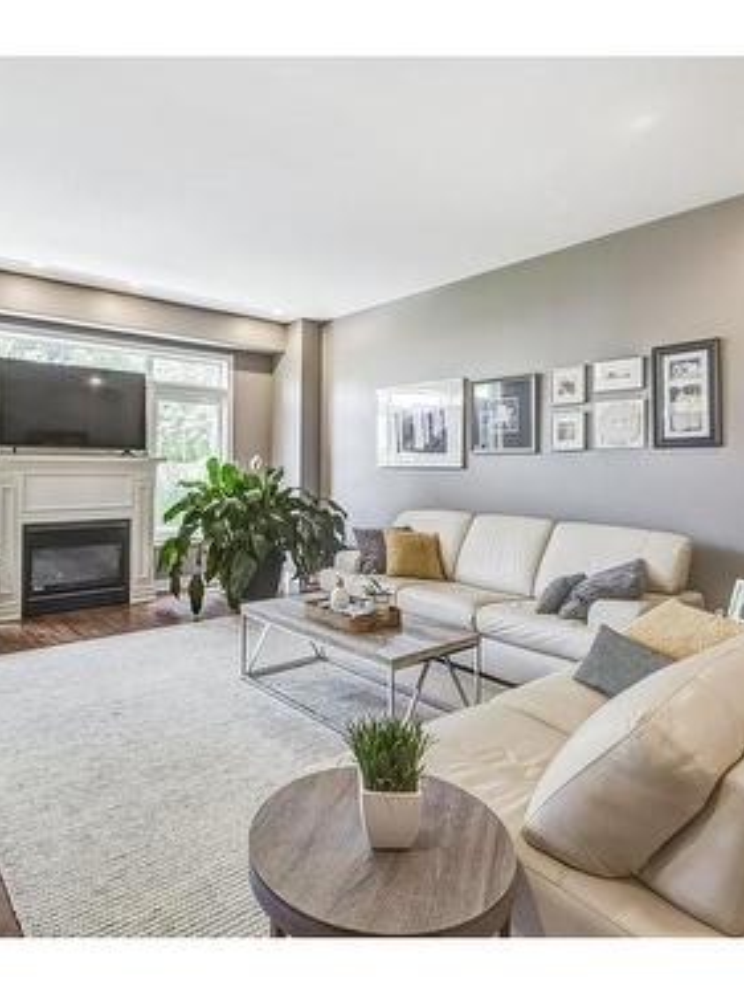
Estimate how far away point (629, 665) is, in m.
2.270
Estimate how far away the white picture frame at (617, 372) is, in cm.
403.5
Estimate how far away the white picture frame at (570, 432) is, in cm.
434.4
